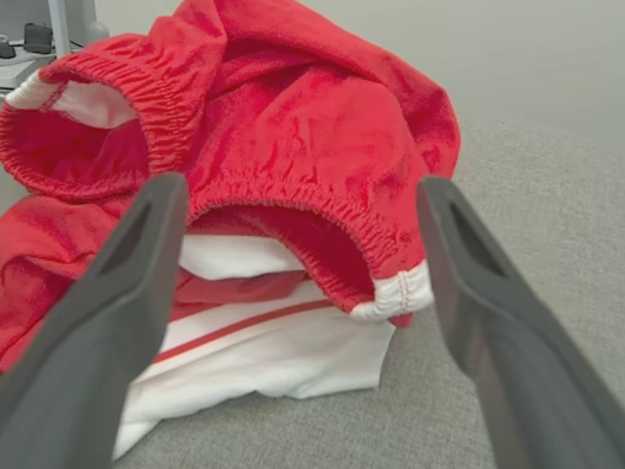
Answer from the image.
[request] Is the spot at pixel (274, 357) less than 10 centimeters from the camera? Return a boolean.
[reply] false
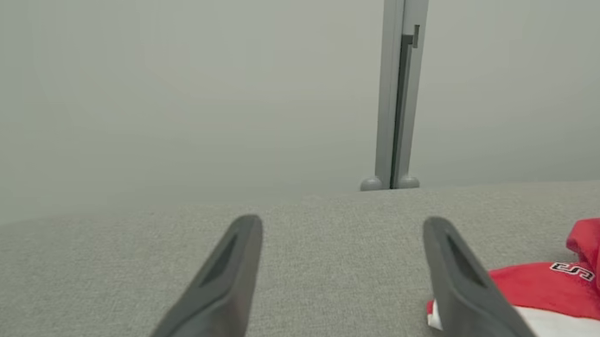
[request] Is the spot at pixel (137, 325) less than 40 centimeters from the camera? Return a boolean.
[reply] true
